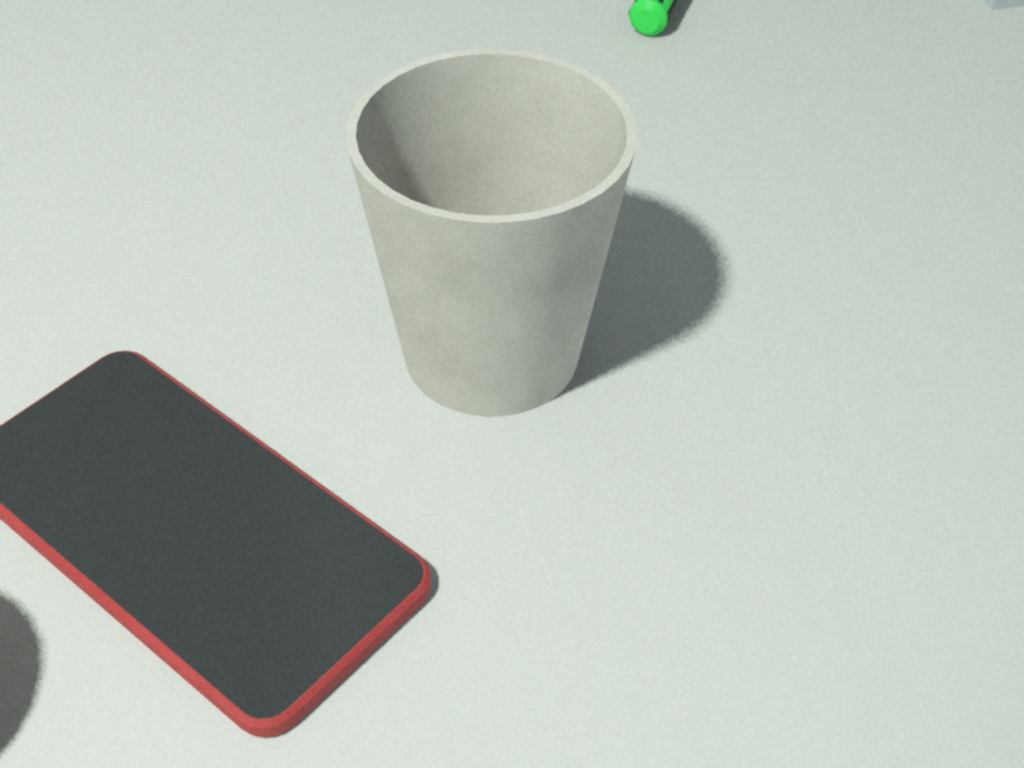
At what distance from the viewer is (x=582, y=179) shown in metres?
0.43

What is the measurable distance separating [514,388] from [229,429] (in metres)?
0.09

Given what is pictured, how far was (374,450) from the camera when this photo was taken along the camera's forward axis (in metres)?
0.43

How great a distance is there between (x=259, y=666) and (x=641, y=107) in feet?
1.01

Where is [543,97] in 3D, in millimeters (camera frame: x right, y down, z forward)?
(10, -93, 427)

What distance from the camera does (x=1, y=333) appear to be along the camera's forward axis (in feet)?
1.53

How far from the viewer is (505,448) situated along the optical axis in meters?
0.43

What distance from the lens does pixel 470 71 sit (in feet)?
1.39

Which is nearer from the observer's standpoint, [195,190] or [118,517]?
[118,517]

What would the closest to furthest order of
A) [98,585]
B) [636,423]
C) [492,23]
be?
1. [98,585]
2. [636,423]
3. [492,23]

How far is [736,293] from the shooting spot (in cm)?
48.6

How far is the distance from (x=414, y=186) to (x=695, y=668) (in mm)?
182

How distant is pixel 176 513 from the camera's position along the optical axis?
1.319ft

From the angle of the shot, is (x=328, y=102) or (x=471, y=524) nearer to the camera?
(x=471, y=524)

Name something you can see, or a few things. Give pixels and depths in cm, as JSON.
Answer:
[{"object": "phone", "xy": [203, 540], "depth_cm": 39.5}]

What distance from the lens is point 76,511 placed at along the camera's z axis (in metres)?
0.40

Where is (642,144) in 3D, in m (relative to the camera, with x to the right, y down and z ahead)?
(0.055, -0.100, 0.548)

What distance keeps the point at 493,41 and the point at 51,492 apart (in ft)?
0.99
